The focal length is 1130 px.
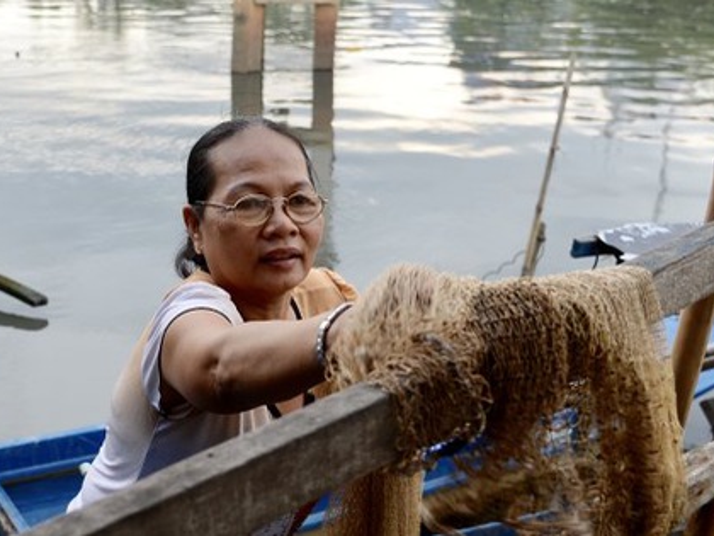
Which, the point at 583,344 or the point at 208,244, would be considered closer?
the point at 583,344

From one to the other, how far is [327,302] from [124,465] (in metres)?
0.42

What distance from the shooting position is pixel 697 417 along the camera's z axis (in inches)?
273

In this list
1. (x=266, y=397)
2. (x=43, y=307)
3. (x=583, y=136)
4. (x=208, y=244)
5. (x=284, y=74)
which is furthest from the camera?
(x=284, y=74)

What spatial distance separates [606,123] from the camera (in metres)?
15.0

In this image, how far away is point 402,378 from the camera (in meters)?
1.14

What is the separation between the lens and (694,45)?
20.3 m

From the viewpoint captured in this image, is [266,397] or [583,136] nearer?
[266,397]

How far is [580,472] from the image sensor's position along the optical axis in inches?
55.5

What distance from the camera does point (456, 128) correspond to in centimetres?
1477

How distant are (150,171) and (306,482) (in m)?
12.1

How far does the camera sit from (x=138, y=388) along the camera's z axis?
5.09ft

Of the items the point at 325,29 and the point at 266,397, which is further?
the point at 325,29

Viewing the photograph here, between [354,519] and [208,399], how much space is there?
417 mm

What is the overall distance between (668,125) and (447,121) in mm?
2932

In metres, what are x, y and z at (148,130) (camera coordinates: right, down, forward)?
(-2.64, -1.74, 14.29)

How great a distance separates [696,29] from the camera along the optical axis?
21625 mm

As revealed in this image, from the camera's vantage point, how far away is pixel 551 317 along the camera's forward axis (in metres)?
1.22

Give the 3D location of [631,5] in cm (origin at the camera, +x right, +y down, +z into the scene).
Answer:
(584, -557, 2418)

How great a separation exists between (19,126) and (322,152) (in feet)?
12.5

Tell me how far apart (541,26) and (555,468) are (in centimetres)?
2129

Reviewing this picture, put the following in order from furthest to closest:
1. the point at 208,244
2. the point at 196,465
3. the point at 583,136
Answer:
1. the point at 583,136
2. the point at 208,244
3. the point at 196,465

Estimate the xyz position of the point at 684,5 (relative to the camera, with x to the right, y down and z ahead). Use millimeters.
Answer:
(6936, -5550, 24103)
